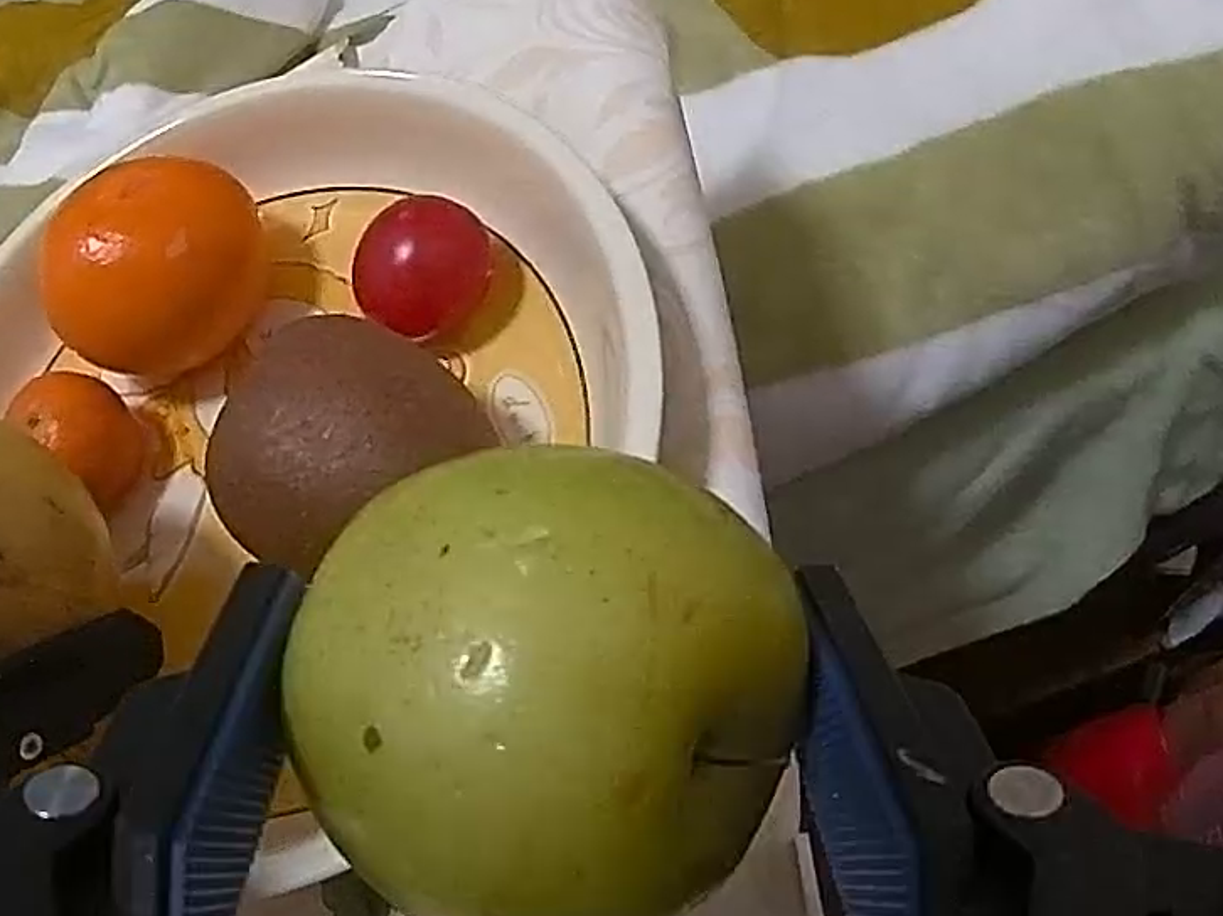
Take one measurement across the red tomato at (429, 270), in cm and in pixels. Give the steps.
True size ≈ 3.0 cm
Edge pixels: (364, 233), (481, 299)
Size in pixels = √((481 − 364)² + (299 − 233)²) = 134 px
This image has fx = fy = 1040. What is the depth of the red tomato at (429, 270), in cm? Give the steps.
Depth = focal length × true size ÷ size in pixels = 1040 × 3.0 ÷ 134 = 23.3 cm
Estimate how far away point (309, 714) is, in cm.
9.4
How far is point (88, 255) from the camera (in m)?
0.23
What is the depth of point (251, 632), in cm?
10.0
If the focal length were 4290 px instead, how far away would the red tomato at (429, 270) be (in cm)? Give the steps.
Depth = focal length × true size ÷ size in pixels = 4290 × 3.0 ÷ 134 = 96.0 cm
